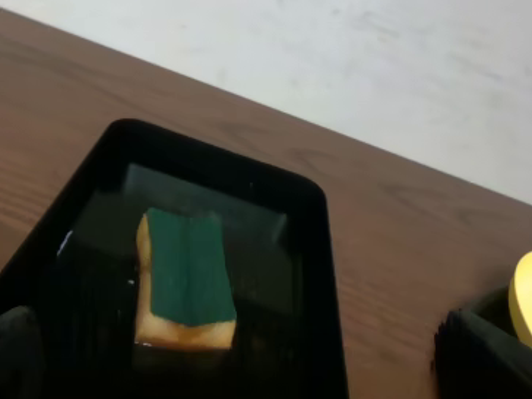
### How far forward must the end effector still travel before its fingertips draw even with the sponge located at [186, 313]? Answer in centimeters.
About 13.4 cm

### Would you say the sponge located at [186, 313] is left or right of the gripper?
Left

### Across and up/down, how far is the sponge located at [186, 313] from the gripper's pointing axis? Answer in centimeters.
Left by 3.0 cm, down by 12.1 cm

